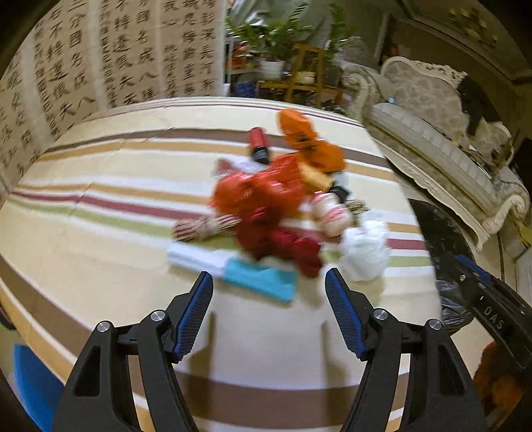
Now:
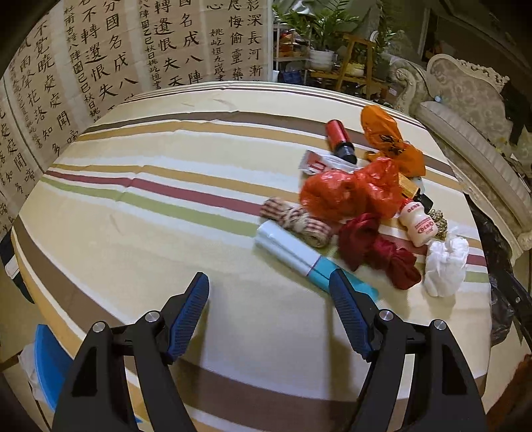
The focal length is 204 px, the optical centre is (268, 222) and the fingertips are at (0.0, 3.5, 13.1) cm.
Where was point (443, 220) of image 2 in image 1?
[363, 209]
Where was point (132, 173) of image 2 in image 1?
[81, 191]
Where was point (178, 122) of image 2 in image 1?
[122, 142]
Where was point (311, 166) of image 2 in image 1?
[223, 172]
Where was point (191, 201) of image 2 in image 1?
[127, 212]
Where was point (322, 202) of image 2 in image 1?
[225, 203]
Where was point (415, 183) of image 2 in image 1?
[334, 177]
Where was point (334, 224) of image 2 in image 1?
[240, 221]
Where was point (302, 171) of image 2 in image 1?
[216, 177]
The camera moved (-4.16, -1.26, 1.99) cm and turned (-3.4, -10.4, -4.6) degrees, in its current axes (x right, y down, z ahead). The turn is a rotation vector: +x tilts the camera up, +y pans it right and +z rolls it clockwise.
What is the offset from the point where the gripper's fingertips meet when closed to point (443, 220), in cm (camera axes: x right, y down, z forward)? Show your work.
Match in image 1: (363, 209)
Lens distortion: too large to triangulate
Depth by eye ~ 14.1 cm
Right of the camera ~ 16.7 cm
Down from the camera ~ -0.2 cm
Offset = (right, down, depth) - fingertips = (16.7, -0.2, 14.1) - (0.0, 3.5, 13.1) = (16.7, -3.7, 1.0) cm
Between the fingers? no
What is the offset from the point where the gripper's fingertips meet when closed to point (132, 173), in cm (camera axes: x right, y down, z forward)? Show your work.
Match in image 1: (81, 191)
Lens distortion: too large to triangulate
Depth by eye ~ 19.1 cm
Right of the camera ~ -15.6 cm
Down from the camera ~ -5.7 cm
Offset = (right, down, depth) - fingertips = (-15.6, -5.7, 19.1) - (0.0, 3.5, 13.1) = (-15.6, -9.2, 6.0) cm
Between the fingers? no
